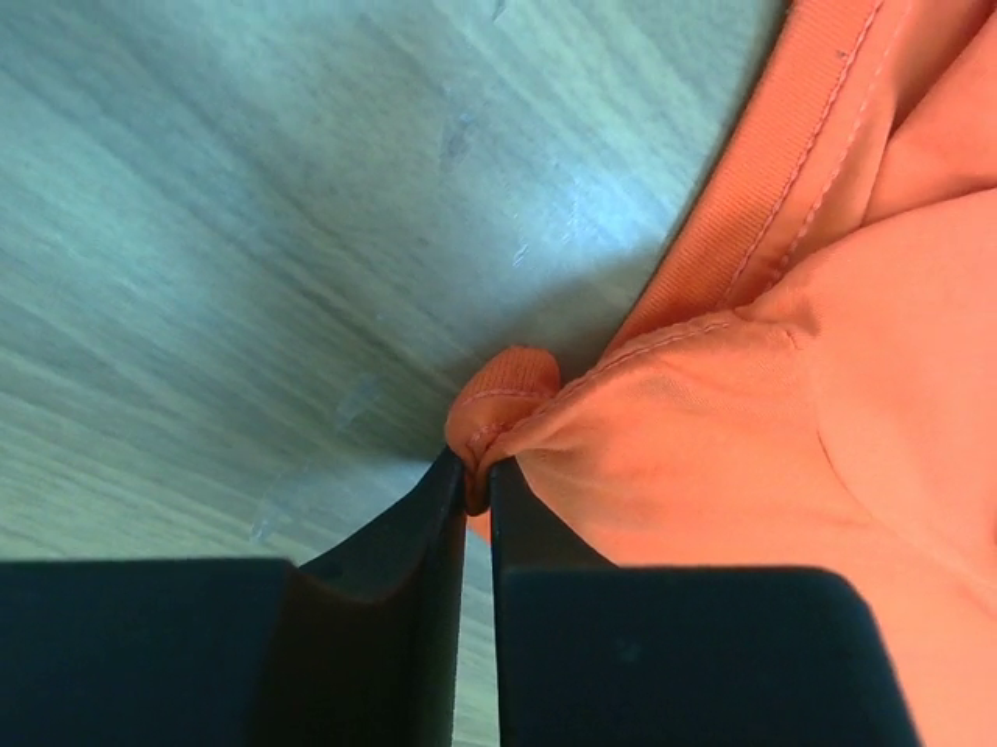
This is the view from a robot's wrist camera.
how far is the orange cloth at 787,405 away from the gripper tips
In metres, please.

Something like 0.085 meters.

